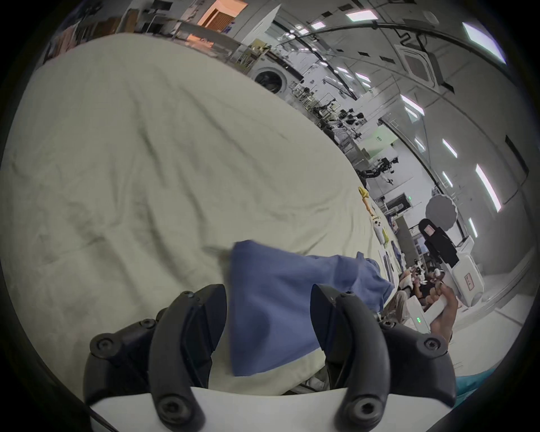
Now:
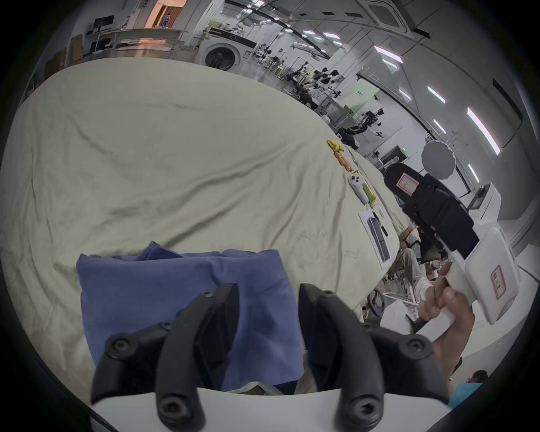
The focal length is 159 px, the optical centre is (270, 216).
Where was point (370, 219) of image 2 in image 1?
[385, 256]
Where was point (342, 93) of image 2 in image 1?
[362, 136]
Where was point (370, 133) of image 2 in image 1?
[382, 179]
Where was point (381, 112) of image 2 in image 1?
[396, 161]
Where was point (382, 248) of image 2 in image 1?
[391, 279]
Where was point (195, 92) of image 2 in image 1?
[285, 124]
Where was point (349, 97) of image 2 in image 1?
[368, 141]
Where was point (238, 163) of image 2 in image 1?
[326, 199]
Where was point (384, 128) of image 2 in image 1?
[396, 176]
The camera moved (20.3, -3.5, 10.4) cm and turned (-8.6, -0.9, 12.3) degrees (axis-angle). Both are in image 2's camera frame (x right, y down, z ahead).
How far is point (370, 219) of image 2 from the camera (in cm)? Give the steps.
In image 1: (385, 256)
Lens distortion: too large to triangulate
Depth ≈ 50.8 cm
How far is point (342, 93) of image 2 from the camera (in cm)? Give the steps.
In image 1: (362, 136)
Lens distortion: too large to triangulate
Depth ≈ 486.9 cm
